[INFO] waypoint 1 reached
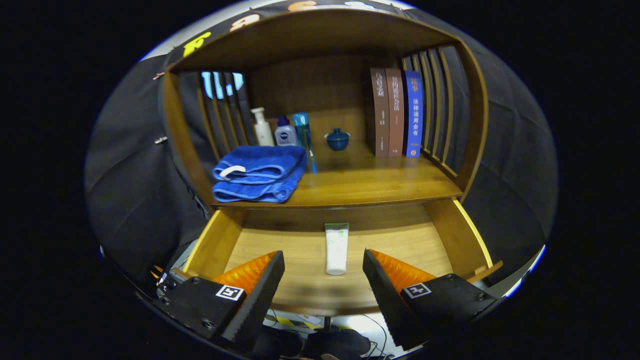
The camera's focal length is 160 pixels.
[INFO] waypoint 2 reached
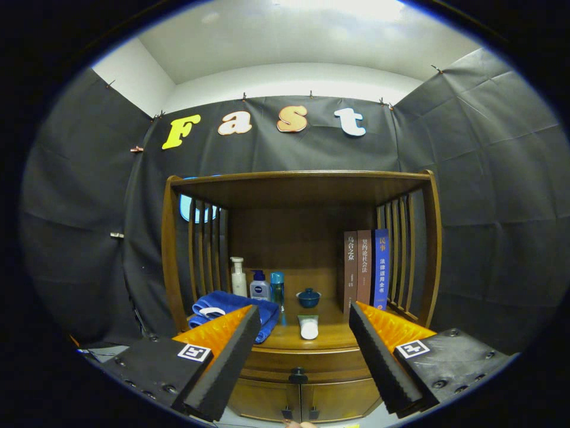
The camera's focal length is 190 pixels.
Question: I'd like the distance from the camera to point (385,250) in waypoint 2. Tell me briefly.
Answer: Point (385,250) in waypoint 2 sits 44.8 cm from the camera.

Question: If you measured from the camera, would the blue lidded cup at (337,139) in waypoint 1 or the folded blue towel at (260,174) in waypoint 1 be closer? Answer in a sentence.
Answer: The nearer to the camera, of the blue lidded cup at (337,139) in waypoint 1 and the folded blue towel at (260,174) in waypoint 1, is the folded blue towel.

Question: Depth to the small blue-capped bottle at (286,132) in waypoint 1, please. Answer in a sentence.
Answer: The distance between the camera and the small blue-capped bottle at (286,132) in waypoint 1 comes out to 43.0 cm.

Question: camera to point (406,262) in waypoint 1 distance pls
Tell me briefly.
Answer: The depth of point (406,262) in waypoint 1 is 25.5 cm.

